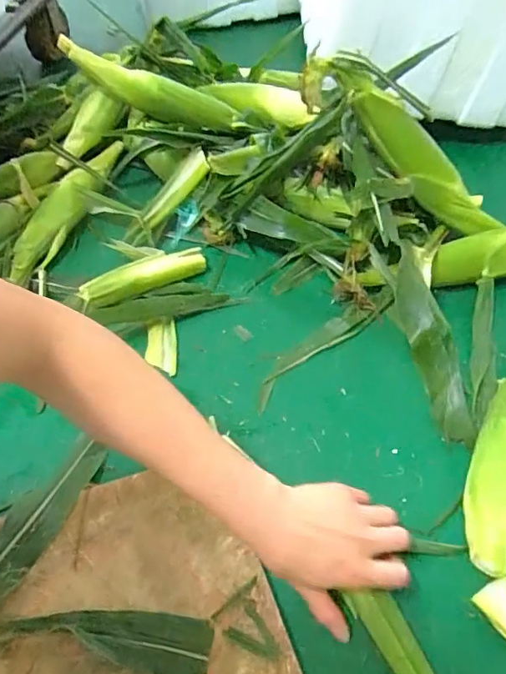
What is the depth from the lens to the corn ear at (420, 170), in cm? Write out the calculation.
Opposite edges: (361, 92), (478, 232)
Real size across the line of sight: about 23.8 cm
Size in the image = sqrt((478 - 361)^2 + (232 - 92)^2) = 182 px
Focal length: about 490 px
Depth = focal length * real size / size in the image = 490 * 23.8 / 182 = 64.1 cm
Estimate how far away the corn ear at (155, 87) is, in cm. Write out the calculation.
Opposite edges: (56, 45), (238, 119)
Real size across the line of sight: about 29.7 cm
Size in the image = sqrt((238 - 56)^2 + (119 - 45)^2) = 196 px
Depth = focal length * real size / size in the image = 490 * 29.7 / 196 = 74.2 cm
